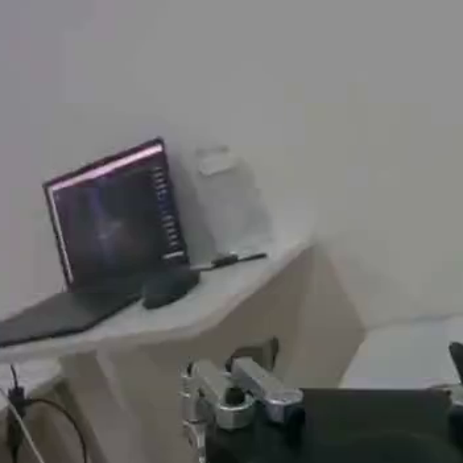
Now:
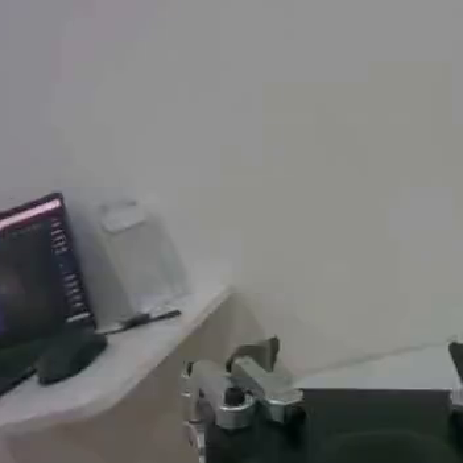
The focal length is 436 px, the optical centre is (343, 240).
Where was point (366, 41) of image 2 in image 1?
out of view
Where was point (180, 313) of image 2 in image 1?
[265, 255]
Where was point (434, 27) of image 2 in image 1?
out of view
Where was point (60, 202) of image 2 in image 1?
[161, 146]
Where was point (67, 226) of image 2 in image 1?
[168, 169]
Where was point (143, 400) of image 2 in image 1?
[226, 336]
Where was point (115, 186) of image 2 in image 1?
[209, 134]
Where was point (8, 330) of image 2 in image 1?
[116, 262]
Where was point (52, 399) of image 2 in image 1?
[154, 320]
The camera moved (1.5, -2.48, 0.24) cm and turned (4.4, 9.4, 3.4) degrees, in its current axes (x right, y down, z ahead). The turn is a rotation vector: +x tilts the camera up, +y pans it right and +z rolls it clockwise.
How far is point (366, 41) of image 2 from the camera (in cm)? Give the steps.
Same point in image 1: out of view, so can't triangulate
Estimated depth ≈ 67.5 cm
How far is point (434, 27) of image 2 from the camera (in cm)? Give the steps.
Same point in image 1: out of view, so can't triangulate
Estimated depth ≈ 65.1 cm
